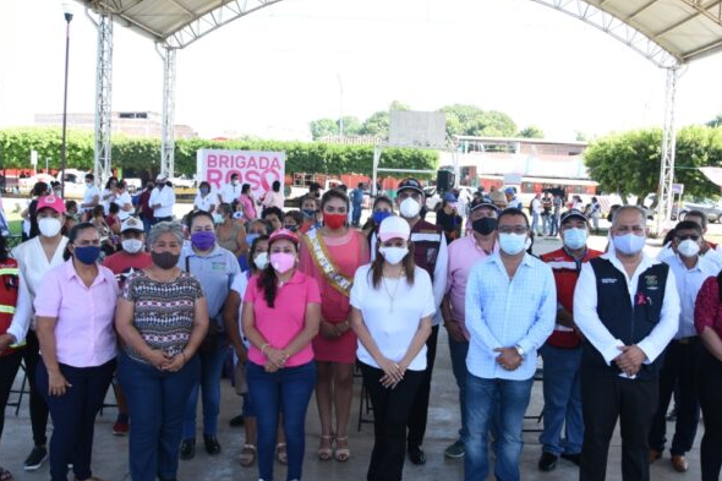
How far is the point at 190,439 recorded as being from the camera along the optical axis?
474 cm

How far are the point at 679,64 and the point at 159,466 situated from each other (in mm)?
23183

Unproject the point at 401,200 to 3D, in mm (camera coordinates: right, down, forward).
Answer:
(335, -328, 5632)

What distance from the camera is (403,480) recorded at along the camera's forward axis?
4.44m

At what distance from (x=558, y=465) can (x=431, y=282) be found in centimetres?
161

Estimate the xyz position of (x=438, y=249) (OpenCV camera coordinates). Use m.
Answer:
(0.54, 0.06, 4.81)

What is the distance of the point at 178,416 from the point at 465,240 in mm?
2192

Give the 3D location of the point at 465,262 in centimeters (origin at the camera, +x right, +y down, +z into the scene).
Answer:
(72, 15, 473)

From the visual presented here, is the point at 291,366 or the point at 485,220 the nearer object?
the point at 291,366

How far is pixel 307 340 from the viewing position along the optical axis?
3.92 meters

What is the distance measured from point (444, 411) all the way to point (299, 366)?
2.28m

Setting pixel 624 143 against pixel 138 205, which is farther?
pixel 624 143

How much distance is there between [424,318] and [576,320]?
868 mm

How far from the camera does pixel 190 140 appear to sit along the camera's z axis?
47377 mm

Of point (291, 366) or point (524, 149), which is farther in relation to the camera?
point (524, 149)

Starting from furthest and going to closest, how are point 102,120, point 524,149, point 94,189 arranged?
point 524,149 → point 102,120 → point 94,189

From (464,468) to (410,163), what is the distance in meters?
44.8

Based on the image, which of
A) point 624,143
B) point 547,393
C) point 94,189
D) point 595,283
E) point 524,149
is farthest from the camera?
point 524,149

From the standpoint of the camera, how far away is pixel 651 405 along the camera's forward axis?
383 centimetres

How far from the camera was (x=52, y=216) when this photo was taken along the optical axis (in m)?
4.60

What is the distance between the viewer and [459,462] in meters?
4.77

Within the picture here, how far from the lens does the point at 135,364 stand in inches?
154

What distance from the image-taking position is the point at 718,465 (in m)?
3.96
